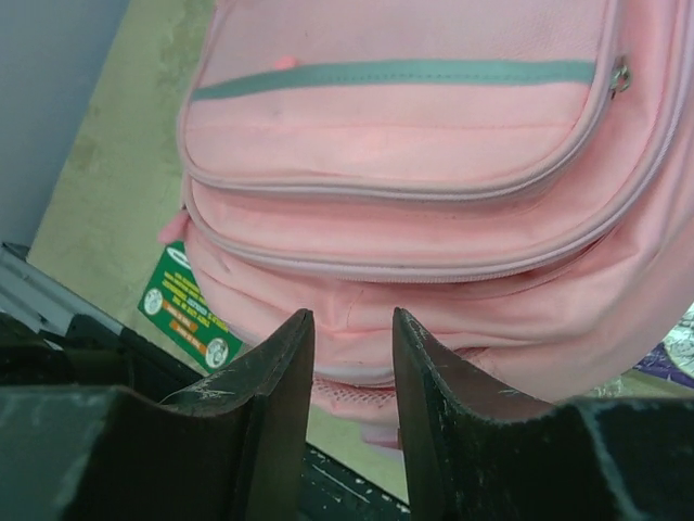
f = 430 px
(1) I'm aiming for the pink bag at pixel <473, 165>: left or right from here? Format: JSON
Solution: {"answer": "right"}
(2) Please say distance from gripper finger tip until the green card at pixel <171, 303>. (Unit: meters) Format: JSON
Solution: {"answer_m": 0.268}
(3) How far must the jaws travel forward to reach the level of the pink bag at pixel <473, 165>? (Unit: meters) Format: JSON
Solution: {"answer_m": 0.058}
